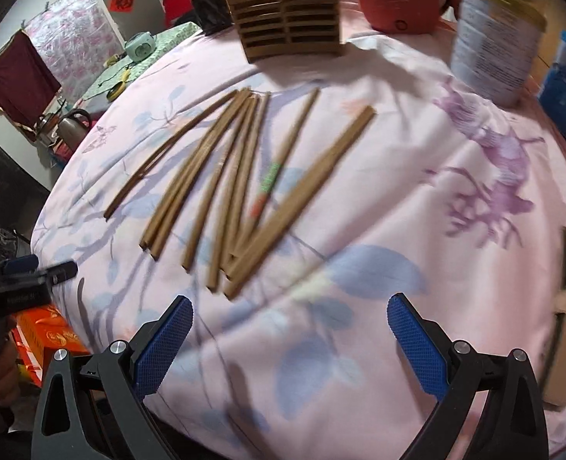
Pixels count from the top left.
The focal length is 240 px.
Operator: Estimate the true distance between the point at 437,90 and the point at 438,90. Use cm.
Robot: The real-world distance between the point at 437,90 and the point at 438,90 is approximately 0.1 centimetres.
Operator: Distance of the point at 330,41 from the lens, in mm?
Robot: Relative to the camera, the point at 330,41 sits at a depth of 240 millimetres.
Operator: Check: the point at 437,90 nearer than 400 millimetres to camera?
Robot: Yes.
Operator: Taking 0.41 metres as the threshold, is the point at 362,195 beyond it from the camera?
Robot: No.
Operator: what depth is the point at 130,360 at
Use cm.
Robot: The camera is separated from the point at 130,360 by 6.3 centimetres.
